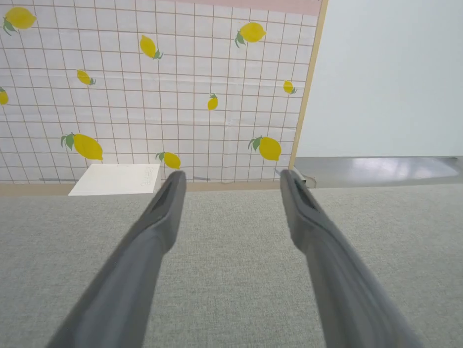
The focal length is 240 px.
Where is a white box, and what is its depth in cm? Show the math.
Position in the image: (115, 179)
Edges: (78, 180), (158, 177)
Size in pixels = √((158 - 78)² + (180 - 177)²) = 80 px
Actual size ≈ 22.9 cm
Depth = focal length · actual size / size in pixels = 240 · 22.9 / 80 = 68.7 cm
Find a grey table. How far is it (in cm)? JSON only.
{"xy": [6, 268], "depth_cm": 19.1}
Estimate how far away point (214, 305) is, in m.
0.174
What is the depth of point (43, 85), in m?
0.653
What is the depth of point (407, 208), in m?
0.305
